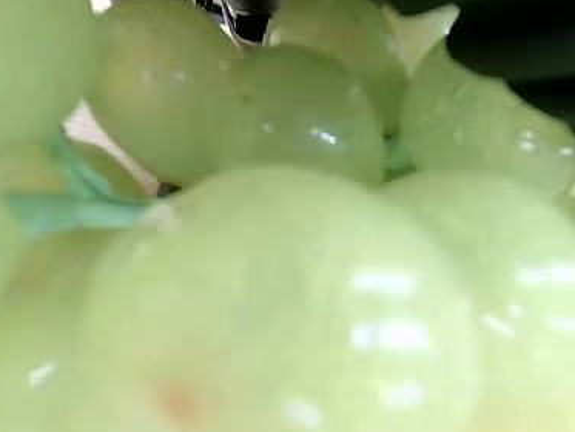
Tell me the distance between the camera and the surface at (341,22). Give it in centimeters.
9
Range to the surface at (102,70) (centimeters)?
7
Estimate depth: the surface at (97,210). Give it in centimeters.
7
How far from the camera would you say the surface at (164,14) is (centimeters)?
8
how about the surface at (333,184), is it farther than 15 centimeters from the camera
Nope.
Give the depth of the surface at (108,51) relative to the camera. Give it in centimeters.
8
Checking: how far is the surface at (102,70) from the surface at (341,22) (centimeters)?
4
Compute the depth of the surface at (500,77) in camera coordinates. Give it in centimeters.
6
